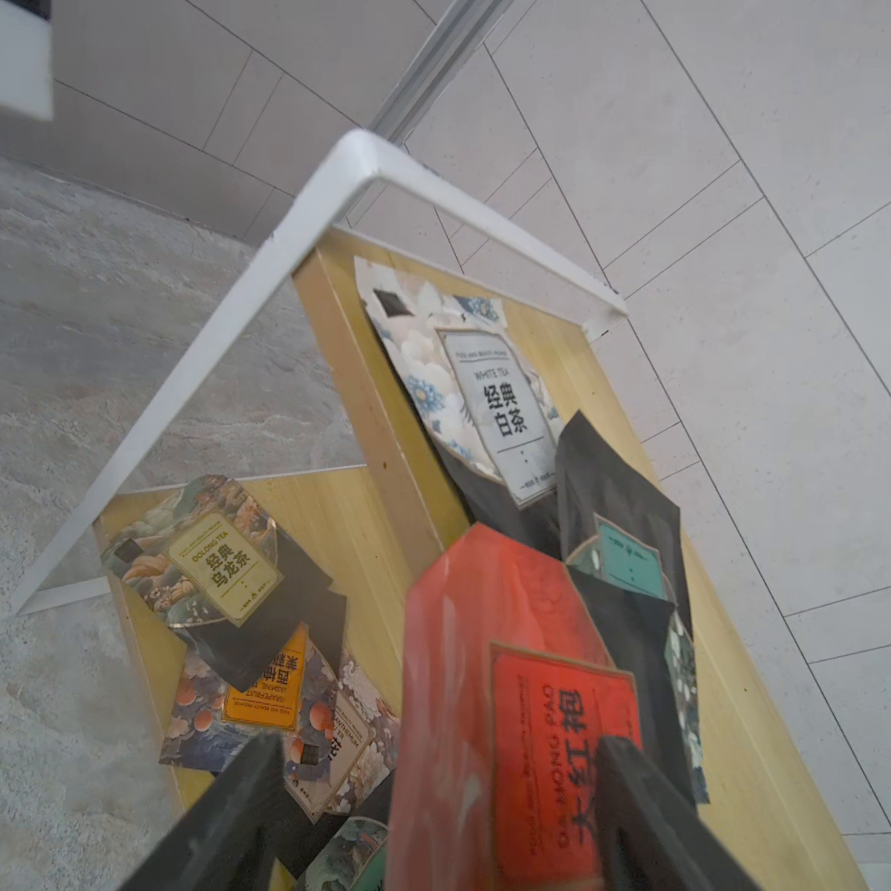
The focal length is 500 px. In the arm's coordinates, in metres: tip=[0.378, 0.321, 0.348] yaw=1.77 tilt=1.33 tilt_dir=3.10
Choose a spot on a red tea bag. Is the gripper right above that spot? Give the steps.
Red tea bag: at (515, 688)
Where the gripper would land: (440, 758)
Error right in the picture ≈ 0.005 m
Error up in the picture ≈ 0.009 m
Picture right, in the arm's axes = (cos(yaw), sin(yaw)) = (cos(1.77), sin(1.77)) = (-0.198, 0.980)
Picture up, in the arm's axes = (-sin(yaw), cos(yaw)) = (-0.980, -0.198)
Move = error right × picture right + error up × picture up = 0.005 × (-0.198, 0.980) + 0.009 × (-0.980, -0.198) = (-0.010, 0.003) m
New position = tip + move = (0.378, 0.321) + (-0.010, 0.003) = (0.368, 0.324) m
Distance to move = √((-0.010)² + 0.003²) = 0.010 m
Lined up (within 0.02 m)? 0.010 < 0.02, so yes
